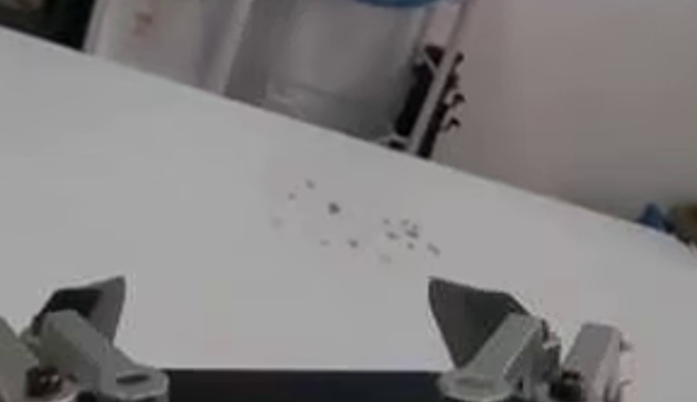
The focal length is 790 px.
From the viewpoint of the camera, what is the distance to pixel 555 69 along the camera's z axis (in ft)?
6.885

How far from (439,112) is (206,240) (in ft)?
5.168

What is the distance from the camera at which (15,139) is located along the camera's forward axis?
455 millimetres

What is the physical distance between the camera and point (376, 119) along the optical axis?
2.087 meters

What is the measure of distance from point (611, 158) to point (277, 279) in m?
1.956

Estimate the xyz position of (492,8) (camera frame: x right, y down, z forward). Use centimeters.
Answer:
(35.4, -48.3, 200.2)

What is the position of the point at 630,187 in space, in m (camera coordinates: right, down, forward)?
(0.755, -0.045, 2.283)

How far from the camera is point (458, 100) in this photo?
1.935 meters

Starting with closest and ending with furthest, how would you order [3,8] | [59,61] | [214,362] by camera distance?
[214,362] < [59,61] < [3,8]

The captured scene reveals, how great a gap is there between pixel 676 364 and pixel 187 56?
126.9 centimetres

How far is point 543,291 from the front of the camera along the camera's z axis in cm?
54.6

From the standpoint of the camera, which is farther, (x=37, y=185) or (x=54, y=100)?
(x=54, y=100)

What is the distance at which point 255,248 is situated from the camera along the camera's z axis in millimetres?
453

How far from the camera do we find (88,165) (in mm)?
462

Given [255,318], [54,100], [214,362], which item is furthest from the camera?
[54,100]

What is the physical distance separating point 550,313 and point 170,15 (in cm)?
122.6

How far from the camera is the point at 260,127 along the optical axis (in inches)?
24.66

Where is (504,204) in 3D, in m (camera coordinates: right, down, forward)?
(0.123, 0.001, 0.668)

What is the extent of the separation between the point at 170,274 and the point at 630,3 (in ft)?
6.230

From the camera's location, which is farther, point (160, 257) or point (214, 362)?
point (160, 257)

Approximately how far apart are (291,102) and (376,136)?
0.255 metres

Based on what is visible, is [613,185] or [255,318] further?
[613,185]

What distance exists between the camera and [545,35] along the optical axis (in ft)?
6.736
